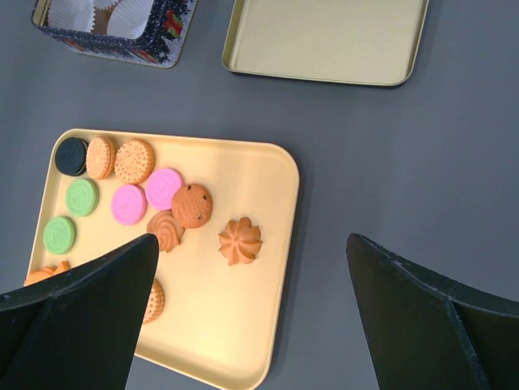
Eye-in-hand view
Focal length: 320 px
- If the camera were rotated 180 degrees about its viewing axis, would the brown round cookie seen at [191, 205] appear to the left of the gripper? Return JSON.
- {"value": "no"}
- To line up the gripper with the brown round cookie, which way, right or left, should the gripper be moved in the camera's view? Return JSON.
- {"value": "left"}
